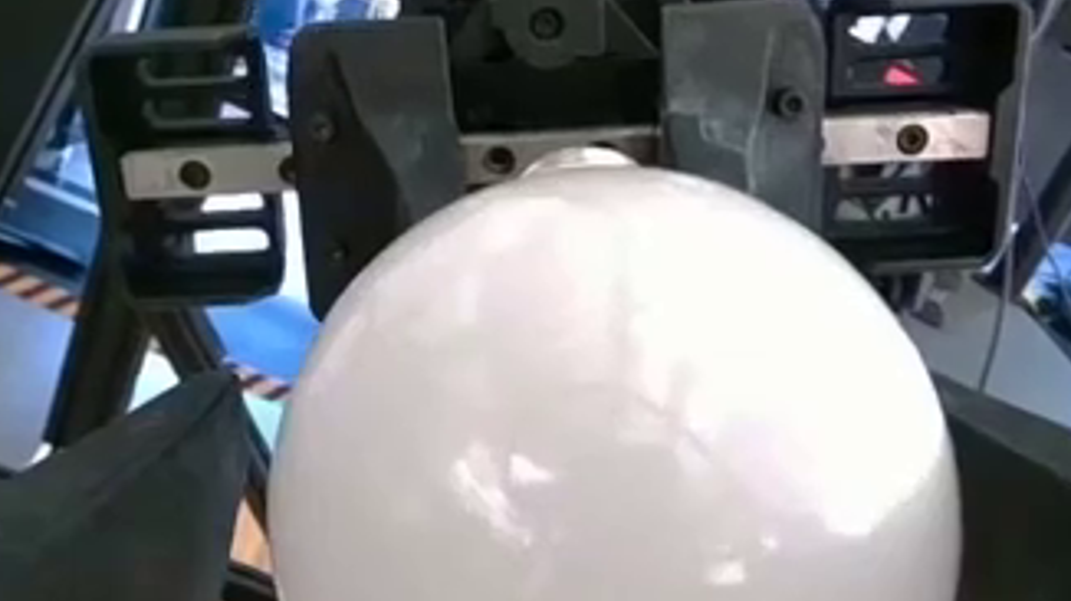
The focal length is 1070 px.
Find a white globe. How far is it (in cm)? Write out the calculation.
Pixel: (615, 527)
Endpoints: (274, 494), (954, 494)
Size in pixels = 954 − 274 = 680 px
Actual size ≈ 5.5 cm
Distance from the camera = focal length × actual size ÷ size in pixels = 1070 × 5.5 ÷ 680 = 8.7 cm
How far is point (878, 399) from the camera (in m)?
0.085
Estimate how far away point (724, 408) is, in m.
0.081
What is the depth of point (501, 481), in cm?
8.1
